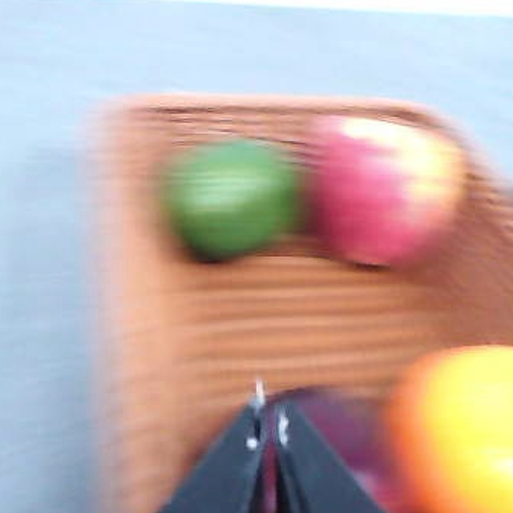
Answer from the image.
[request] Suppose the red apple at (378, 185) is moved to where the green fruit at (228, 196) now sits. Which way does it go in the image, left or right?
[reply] left
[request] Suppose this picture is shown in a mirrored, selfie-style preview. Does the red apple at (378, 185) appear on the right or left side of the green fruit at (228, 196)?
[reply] left
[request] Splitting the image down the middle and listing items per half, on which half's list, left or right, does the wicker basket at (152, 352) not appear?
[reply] right
